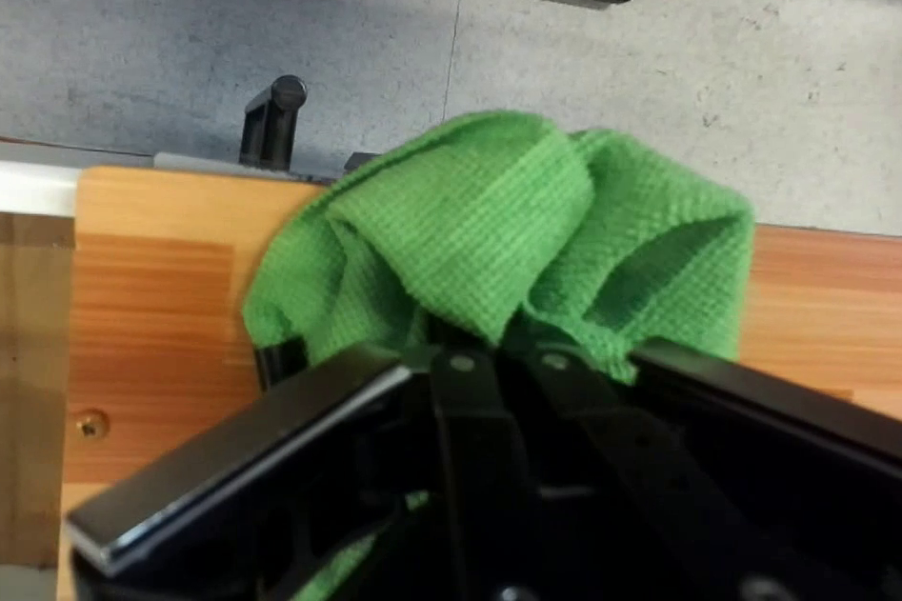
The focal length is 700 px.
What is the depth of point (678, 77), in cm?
81.2
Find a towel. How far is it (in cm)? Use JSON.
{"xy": [473, 220], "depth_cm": 13.8}
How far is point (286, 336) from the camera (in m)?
0.17
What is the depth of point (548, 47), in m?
0.78
